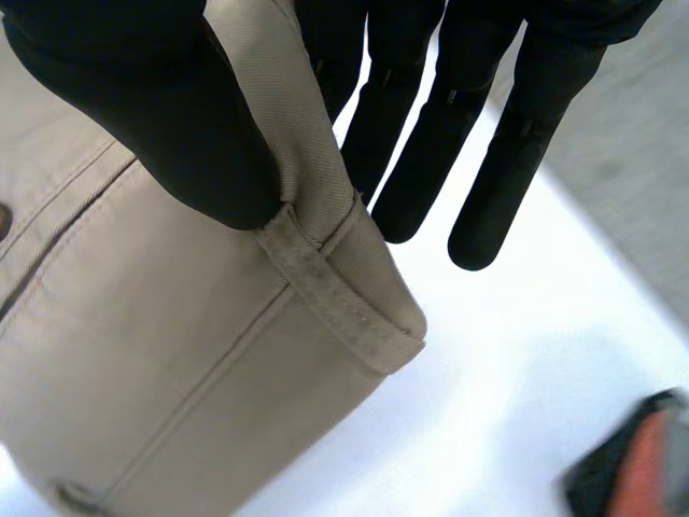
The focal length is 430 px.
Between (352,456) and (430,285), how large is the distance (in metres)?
0.186

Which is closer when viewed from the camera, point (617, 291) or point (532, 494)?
point (532, 494)

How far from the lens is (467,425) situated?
13.78 inches

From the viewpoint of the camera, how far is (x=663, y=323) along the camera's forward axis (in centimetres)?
59.5

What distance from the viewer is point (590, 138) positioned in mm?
627

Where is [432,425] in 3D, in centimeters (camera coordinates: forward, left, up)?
(33.7, -7.3, -13.6)

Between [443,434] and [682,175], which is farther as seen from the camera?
[682,175]

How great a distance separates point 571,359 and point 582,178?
330 millimetres

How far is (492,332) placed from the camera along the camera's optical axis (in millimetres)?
419

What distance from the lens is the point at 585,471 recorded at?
1.204ft

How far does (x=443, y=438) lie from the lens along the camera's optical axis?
335mm

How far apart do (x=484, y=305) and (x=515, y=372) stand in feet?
0.233

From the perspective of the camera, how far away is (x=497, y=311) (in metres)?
0.440

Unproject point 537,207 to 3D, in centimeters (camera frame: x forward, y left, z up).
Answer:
(61.2, -28.5, 6.9)

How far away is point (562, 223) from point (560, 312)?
7.31 inches

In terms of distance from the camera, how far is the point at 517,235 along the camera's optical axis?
551mm

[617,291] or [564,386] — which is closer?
[564,386]

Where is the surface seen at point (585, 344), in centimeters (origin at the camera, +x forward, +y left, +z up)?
(47.9, -27.8, -10.1)

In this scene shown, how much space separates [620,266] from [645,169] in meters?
0.142

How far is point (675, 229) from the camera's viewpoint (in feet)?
1.913

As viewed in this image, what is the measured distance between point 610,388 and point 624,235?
11.04 inches
